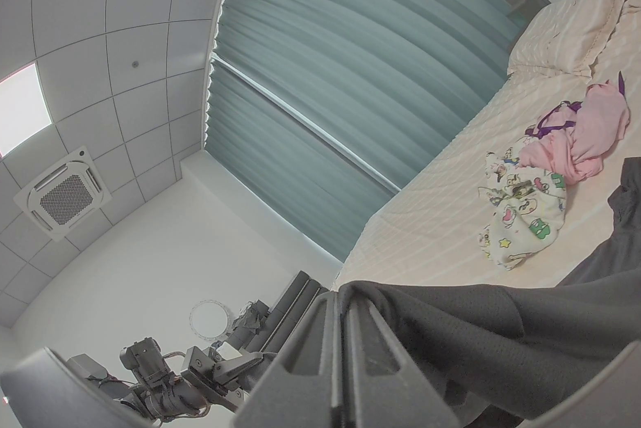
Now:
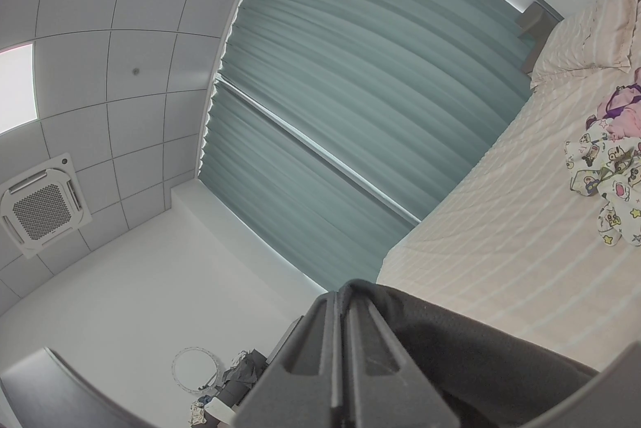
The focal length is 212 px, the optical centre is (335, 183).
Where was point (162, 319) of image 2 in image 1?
[180, 278]
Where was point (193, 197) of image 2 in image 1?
[201, 167]
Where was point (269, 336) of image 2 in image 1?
[272, 286]
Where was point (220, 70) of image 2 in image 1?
[215, 49]
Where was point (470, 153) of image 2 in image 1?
[449, 131]
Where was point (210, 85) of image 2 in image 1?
[207, 64]
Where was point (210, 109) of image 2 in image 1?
[210, 86]
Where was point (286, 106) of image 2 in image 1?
[278, 84]
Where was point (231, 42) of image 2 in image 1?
[222, 23]
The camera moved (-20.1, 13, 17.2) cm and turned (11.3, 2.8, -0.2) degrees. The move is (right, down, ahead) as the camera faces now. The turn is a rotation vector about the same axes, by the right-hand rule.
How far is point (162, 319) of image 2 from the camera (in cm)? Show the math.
Same point in image 1: (180, 278)
Lens distortion: too large to triangulate
Depth by eye ≈ 166.9 cm
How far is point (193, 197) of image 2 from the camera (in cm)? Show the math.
Same point in image 1: (201, 167)
Lens distortion: too large to triangulate
Depth by eye ≈ 262.8 cm
